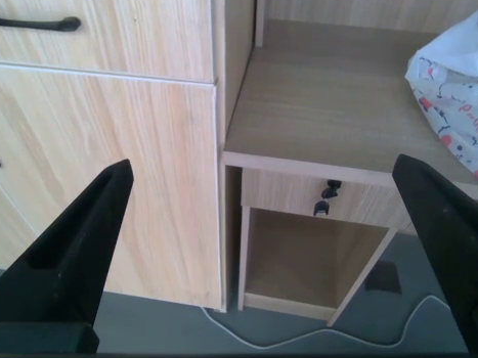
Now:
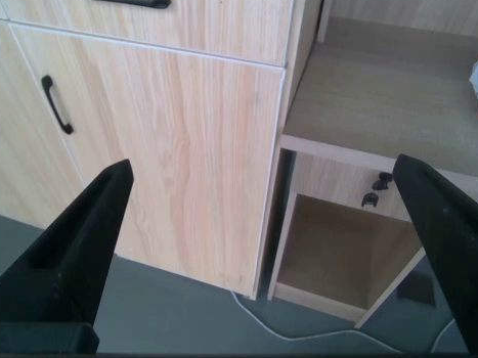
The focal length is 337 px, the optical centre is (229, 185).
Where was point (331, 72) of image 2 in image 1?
[270, 78]
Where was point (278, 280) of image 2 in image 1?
[246, 291]
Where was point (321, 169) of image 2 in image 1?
[269, 182]
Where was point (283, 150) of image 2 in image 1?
[228, 167]
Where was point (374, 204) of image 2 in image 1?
[325, 211]
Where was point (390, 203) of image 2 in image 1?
[342, 209]
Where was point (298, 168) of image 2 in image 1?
[246, 183]
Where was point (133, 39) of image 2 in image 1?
[47, 65]
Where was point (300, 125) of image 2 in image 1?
[242, 139]
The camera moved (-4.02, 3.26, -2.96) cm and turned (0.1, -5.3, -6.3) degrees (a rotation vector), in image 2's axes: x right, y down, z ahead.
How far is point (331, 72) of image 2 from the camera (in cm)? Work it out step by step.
Match in image 1: (270, 78)
Lens distortion: small
With the camera's turn undone = (270, 78) rotated by (-0.1, 5.3, 6.3) degrees = (314, 84)
Shift in x = 314 - 331 = -17 px
Pixels from centre = 314 - 229 = 85 px
Depth = (focal length × move right - pixels from centre × move ahead) / shift = (337 × (-4.02) - 85 × (-2.96)) / (-17) = (-1354.74 - (-251.6)) / (-17) = -1103.14 / (-17) = 64.9 cm
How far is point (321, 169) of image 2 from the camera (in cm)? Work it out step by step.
Match in image 1: (269, 182)
Lens distortion: small
With the camera's turn undone = (269, 182) rotated by (-0.1, 5.3, 6.3) degrees = (301, 189)
Shift in x = 301 - 321 = -20 px
Pixels from centre = 301 - 229 = 72 px
Depth = (focal length × move right - pixels from centre × move ahead) / shift = (337 × (-4.02) - 72 × (-2.96)) / (-20) = (-1354.74 - (-213.12)) / (-20) = -1141.62 / (-20) = 57.1 cm
